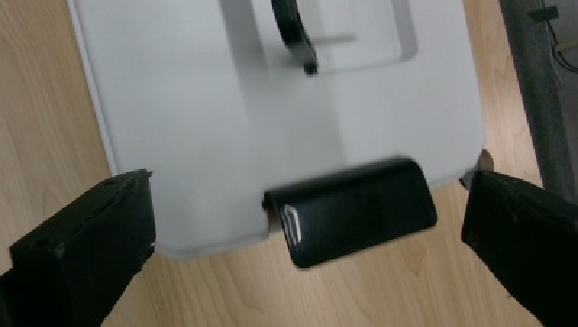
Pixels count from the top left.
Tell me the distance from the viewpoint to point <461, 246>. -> 13.2 inches
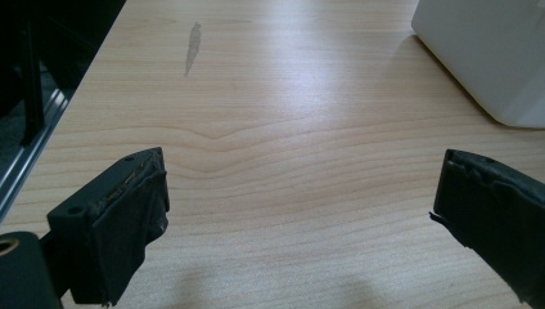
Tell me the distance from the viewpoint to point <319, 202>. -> 5.5 inches
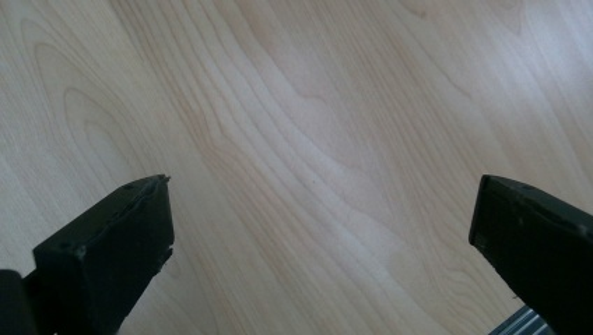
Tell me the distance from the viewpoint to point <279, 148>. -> 7.5 inches
